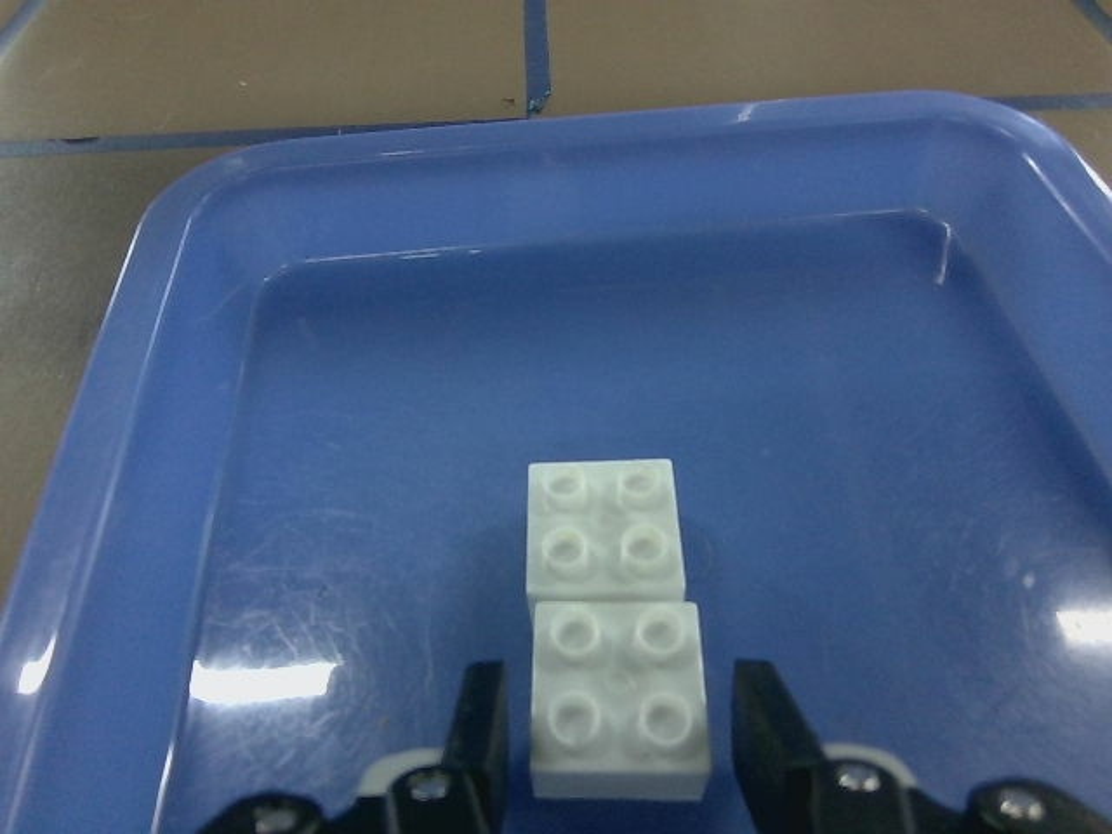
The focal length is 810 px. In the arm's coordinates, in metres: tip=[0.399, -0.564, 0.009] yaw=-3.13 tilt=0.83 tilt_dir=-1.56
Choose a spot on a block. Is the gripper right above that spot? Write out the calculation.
Block: pixel (619, 694)
Going straight down, the gripper lands at: (619, 707)
Error right in the image ≈ -0.001 m
Error up in the image ≈ -0.003 m
Image right, in the arm's axes = (cos(yaw), sin(yaw)) = (cos(-3.13), sin(-3.13)) = (-1.000, -0.012)
Image up, in the arm's axes = (-sin(yaw), cos(yaw)) = (0.012, -1.000)
Move = error right × image right + error up × image up = -0.001 × (-1.000, -0.012) + (-0.003) × (0.012, -1.000) = (0.001, 0.003) m
New position = tip + move = (0.399, -0.564) + (0.001, 0.003) = (0.400, -0.561) m
Distance to move = √(0.001² + 0.003²) = 0.003 m
Lined up (within 0.02 m)? 0.003 < 0.02, so yes
